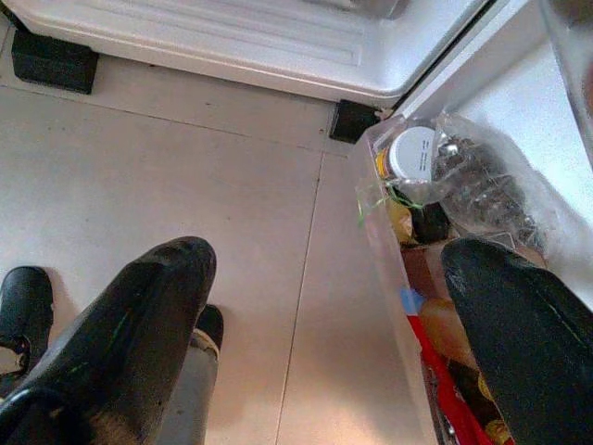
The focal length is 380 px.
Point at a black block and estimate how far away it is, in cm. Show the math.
Position in the image: (52, 62)
Edge pixels: (48, 84), (58, 40)
Span in pixels = √((58 − 48)² + (84 − 40)²) = 45 px
Actual span ≈ 7.2 cm
Distance from the camera = focal length × actual span ÷ span in pixels = 380 × 7.2 ÷ 45 = 60.8 cm
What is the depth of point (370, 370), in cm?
64.6
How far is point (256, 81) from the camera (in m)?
0.62
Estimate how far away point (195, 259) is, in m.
0.09
